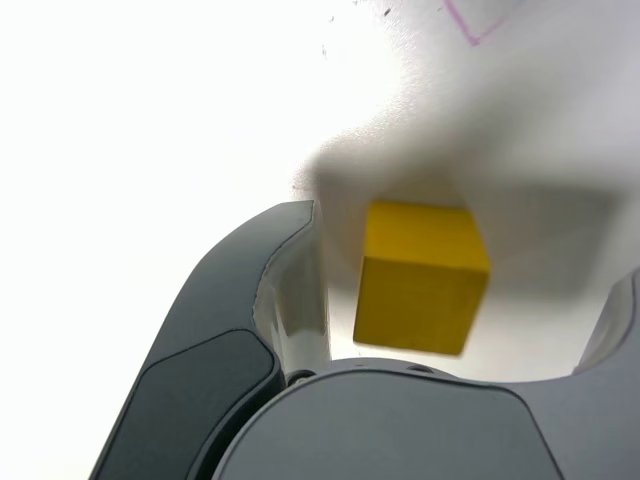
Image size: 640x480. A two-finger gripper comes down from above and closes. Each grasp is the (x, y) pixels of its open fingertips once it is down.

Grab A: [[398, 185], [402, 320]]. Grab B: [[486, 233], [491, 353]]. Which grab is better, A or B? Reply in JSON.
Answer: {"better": "A", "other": "finger_hits_object"}

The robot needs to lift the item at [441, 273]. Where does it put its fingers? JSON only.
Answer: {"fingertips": [[306, 255], [505, 302]]}

